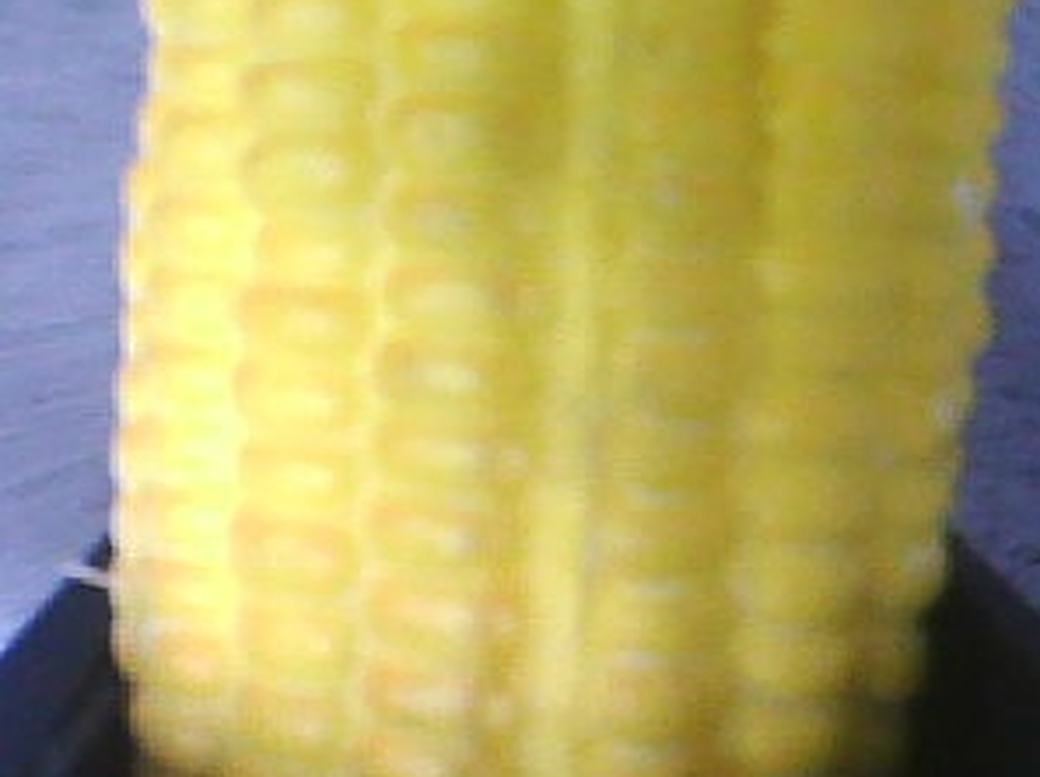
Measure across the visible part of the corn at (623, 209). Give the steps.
Real size ≈ 4.7 cm
Edges: (132, 171), (984, 237)
Size in the image = sqrt((984 - 132)^2 + (237 - 171)^2) = 855 px
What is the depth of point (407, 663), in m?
0.088
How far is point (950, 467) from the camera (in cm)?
9.7
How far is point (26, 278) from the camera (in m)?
0.207
